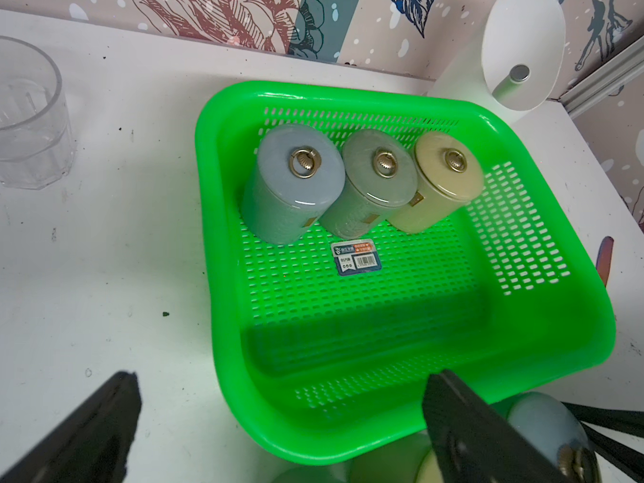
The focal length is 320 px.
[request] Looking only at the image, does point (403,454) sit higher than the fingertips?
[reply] no
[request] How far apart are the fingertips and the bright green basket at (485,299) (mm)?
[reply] 374
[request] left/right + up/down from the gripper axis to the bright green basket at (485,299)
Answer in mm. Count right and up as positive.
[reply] (237, -180)
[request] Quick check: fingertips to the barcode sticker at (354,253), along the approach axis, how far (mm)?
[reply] 228
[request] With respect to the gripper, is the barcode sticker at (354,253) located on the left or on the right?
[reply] right
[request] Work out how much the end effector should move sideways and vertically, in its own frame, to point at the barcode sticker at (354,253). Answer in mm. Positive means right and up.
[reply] (78, -119)
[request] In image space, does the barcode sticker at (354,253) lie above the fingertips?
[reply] yes
